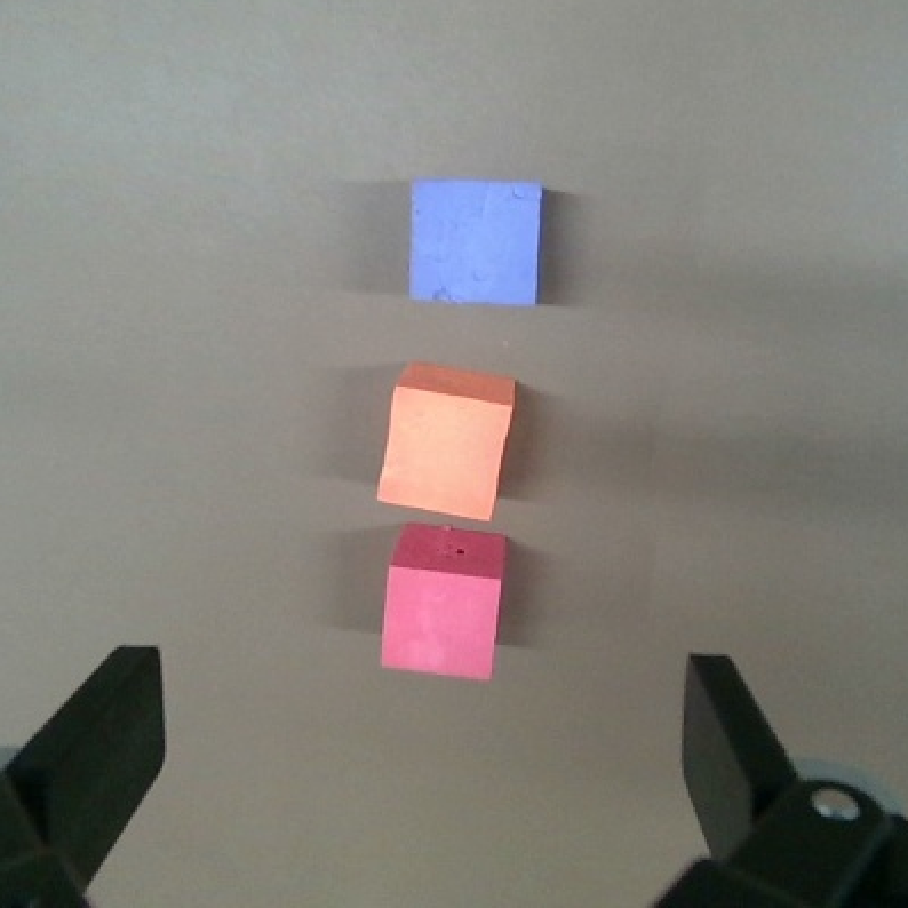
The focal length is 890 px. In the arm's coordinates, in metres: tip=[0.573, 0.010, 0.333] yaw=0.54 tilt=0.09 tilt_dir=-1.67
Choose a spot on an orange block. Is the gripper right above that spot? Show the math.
Orange block: pixel (451, 415)
Where the gripper would land: (489, 402)
Error right in the image ≈ -0.019 m
Error up in the image ≈ -0.007 m
Image right, in the arm's axes = (cos(yaw), sin(yaw)) = (cos(0.54), sin(0.54)) = (0.858, 0.514)
Image up, in the arm's axes = (-sin(yaw), cos(yaw)) = (-0.514, 0.858)
Move = error right · image right + error up · image up = -0.019 · (0.858, 0.514) + (-0.007) · (-0.514, 0.858) = (-0.013, -0.016) m
Target = tip + move = (0.573, 0.010) + (-0.013, -0.016) = (0.560, -0.006) m
Distance to move = √((-0.013)² + (-0.016)²) = 0.021 m
Lined up (within 0.02 m)? 0.021 ≥ 0.02, so no
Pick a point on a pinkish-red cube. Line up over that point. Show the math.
Pinkish-red cube: pixel (444, 577)
Where the gripper would land: (489, 402)
Error right in the image ≈ -0.026 m
Error up in the image ≈ -0.094 m
Image right, in the arm's axes = (cos(yaw), sin(yaw)) = (cos(0.54), sin(0.54)) = (0.858, 0.514)
Image up, in the arm's axes = (-sin(yaw), cos(yaw)) = (-0.514, 0.858)
Move = error right · image right + error up · image up = -0.026 · (0.858, 0.514) + (-0.094) · (-0.514, 0.858) = (0.026, -0.094) m
Target = tip + move = (0.573, 0.010) + (0.026, -0.094) = (0.599, -0.084) m
Distance to move = √(0.026² + (-0.094)²) = 0.098 m
Lined up to begin with (within 0.02 m)? 0.098 ≥ 0.02, so no
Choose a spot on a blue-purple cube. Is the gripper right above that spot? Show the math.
Blue-purple cube: pixel (476, 227)
Where the gripper would land: (489, 402)
Error right in the image ≈ -0.004 m
Error up in the image ≈ 0.086 m
Image right, in the arm's axes = (cos(yaw), sin(yaw)) = (cos(0.54), sin(0.54)) = (0.858, 0.514)
Image up, in the arm's axes = (-sin(yaw), cos(yaw)) = (-0.514, 0.858)
Move = error right · image right + error up · image up = -0.004 · (0.858, 0.514) + 0.086 · (-0.514, 0.858) = (-0.048, 0.072) m
Target = tip + move = (0.573, 0.010) + (-0.048, 0.072) = (0.525, 0.082) m
Distance to move = √((-0.048)² + 0.072²) = 0.087 m
Lined up (within 0.02 m)? 0.087 ≥ 0.02, so no
